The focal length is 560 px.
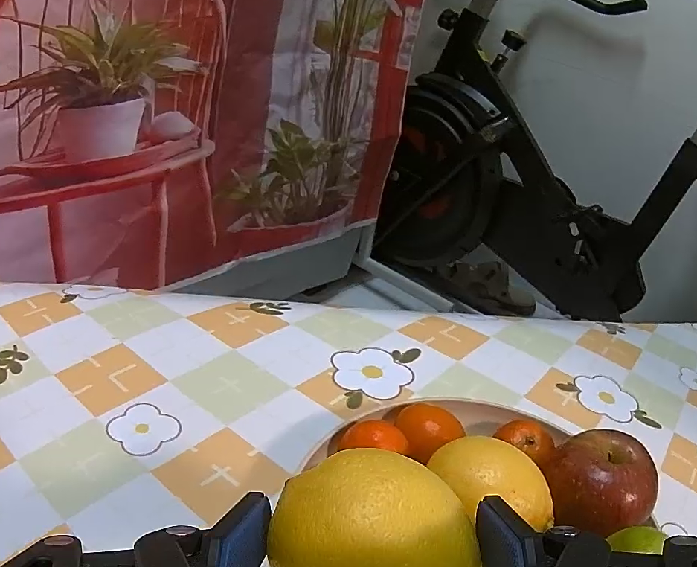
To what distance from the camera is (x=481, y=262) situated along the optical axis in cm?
137.8

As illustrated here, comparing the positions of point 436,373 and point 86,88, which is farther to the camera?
point 86,88

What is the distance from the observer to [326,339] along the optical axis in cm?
40.1

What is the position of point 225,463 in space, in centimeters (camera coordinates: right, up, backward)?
(-6.7, -9.4, -28.2)

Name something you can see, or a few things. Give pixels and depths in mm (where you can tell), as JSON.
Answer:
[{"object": "red apple", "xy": [602, 481], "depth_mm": 228}, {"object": "fruit plate", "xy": [475, 408], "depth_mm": 313}, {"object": "checked floral cloth", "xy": [10, 429], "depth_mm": 274}, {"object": "exercise bike", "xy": [568, 199], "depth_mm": 967}, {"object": "green apple", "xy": [635, 541]}, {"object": "large yellow lemon", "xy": [375, 552], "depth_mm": 116}]

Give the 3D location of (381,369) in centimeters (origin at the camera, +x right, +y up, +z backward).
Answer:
(2.2, -5.9, -37.8)

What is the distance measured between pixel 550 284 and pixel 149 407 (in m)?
1.102

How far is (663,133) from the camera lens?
3.868 feet

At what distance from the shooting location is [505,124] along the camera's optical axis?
3.906 feet

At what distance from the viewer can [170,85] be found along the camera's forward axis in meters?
0.793

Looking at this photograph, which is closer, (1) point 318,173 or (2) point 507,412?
(2) point 507,412

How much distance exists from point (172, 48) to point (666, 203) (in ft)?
3.091

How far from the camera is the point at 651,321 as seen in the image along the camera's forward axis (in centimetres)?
134.2

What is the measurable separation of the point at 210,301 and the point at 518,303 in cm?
109.7

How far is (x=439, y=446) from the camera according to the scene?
0.814 feet

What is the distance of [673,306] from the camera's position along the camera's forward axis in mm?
1289

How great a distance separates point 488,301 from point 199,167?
2.696ft

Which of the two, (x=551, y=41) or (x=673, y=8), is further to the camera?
(x=551, y=41)
